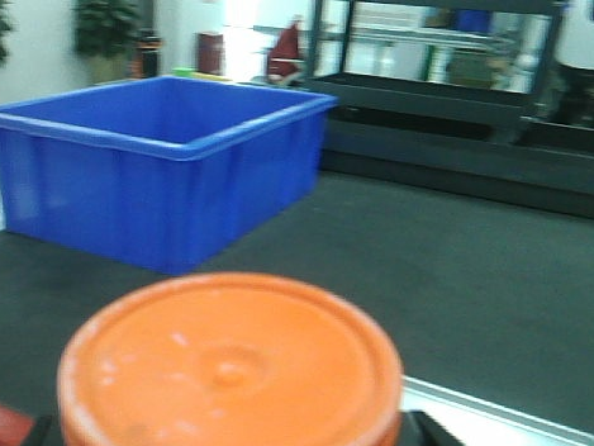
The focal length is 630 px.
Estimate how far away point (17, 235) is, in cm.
89.3
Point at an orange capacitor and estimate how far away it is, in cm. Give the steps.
Location: (229, 382)
Endpoints: (63, 440), (395, 440)
Apparent size = 395 − 63 = 332 px
True size ≈ 4.1 cm
Depth = focal length × true size / apparent size = 630 × 4.1 / 332 = 7.8 cm
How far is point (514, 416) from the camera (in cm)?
55.7
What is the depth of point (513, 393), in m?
0.588
